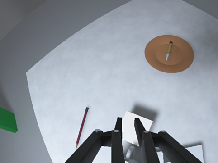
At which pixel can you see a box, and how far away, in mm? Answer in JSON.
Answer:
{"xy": [129, 128], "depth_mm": 336}

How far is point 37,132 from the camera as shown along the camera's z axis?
134.6 centimetres

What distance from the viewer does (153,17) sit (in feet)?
1.924

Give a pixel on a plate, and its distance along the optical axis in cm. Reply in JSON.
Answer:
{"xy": [176, 57], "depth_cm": 44.2}

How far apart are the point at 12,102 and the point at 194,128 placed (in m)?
2.207

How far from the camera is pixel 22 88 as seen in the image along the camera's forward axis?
5.857 feet

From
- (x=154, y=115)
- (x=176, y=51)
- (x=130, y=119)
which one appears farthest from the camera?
(x=176, y=51)

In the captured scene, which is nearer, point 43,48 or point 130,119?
point 130,119

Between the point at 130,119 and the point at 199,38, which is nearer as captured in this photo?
the point at 130,119

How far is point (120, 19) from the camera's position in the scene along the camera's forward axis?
639mm

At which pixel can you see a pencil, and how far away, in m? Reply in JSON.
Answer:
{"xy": [81, 127], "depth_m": 0.419}

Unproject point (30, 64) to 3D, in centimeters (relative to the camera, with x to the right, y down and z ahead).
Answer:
(-128.9, -28.0, 199.8)

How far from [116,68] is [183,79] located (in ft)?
0.786

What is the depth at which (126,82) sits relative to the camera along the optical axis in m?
0.458

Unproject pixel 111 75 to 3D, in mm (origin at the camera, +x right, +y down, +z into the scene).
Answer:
(7, -20, 489)

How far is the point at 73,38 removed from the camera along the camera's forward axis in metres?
0.668

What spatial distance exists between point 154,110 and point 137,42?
284mm

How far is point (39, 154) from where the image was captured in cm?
121.1

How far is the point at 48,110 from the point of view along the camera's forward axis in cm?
50.2

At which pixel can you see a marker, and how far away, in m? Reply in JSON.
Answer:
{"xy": [169, 49], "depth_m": 0.450}

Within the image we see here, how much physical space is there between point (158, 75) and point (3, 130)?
2172 mm
